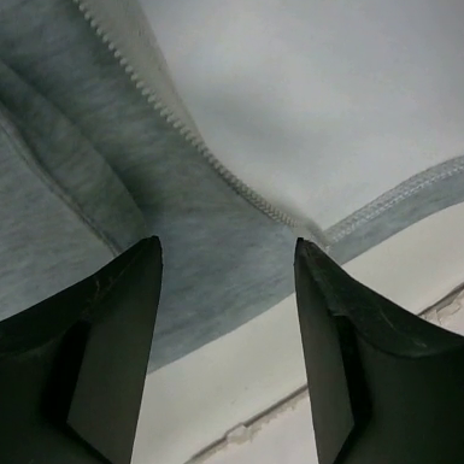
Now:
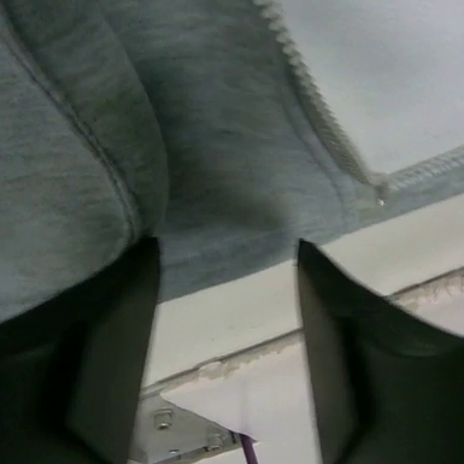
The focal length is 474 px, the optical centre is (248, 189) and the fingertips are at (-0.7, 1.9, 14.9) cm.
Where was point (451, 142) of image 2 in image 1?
[375, 192]
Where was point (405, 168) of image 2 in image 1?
[344, 218]
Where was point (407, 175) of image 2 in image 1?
[347, 223]
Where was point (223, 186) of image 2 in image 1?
[201, 252]
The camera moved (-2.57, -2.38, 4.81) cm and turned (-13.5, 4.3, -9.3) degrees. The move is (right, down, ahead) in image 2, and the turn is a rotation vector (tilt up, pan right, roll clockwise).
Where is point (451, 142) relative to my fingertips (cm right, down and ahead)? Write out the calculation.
In image 1: (375, 192)
Lens distortion: small
Corrected for the turn = (375, 192) rotated by (13.5, -4.3, 9.3) degrees = (347, 98)
Shift in x = 347 − 451 = -104 px
Pixels from centre = 347 − 248 = 99 px
Depth = (focal length × move right − pixels from centre × move ahead) / shift = (474 × (-2.57) − 99 × 4.81) / (-104) = (-1218.18 − 476.19) / (-104) = -1694.37 / (-104) = 16.3 cm
Right of the camera = (x − centre x) × depth / focal length = (451 − 248) × 16.3 / 474 = 7.0 cm
Down from the camera = (y − centre y) × depth / focal length = (142 − 189) × 16.3 / 474 = -1.6 cm
Offset = (right, down, depth) − fingertips = (7.0, -1.6, 16.3) − (-0.7, 1.9, 14.9) = (7.7, -3.5, 1.4) cm
If I closed now, would that point be between the fingertips? no
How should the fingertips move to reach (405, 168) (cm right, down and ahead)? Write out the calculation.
In image 1: (344, 218)
Lens distortion: small
Corrected for the turn = (344, 218) rotated by (13.5, -4.3, 9.3) degrees = (311, 119)
Shift in x = 311 − 405 = -94 px
Pixels from centre = 311 − 248 = 63 px
Depth = (focal length × move right − pixels from centre × move ahead) / shift = (474 × (-2.57) − 63 × 4.81) / (-94) = (-1218.18 − 303.03) / (-94) = -1521.21 / (-94) = 16.2 cm
Right of the camera = (x − centre x) × depth / focal length = (405 − 248) × 16.2 / 474 = 5.4 cm
Down from the camera = (y − centre y) × depth / focal length = (168 − 189) × 16.2 / 474 = -0.7 cm
Offset = (right, down, depth) − fingertips = (5.4, -0.7, 16.2) − (-0.7, 1.9, 14.9) = (6.1, -2.6, 1.3) cm
If I closed now, would that point be between the fingertips? no
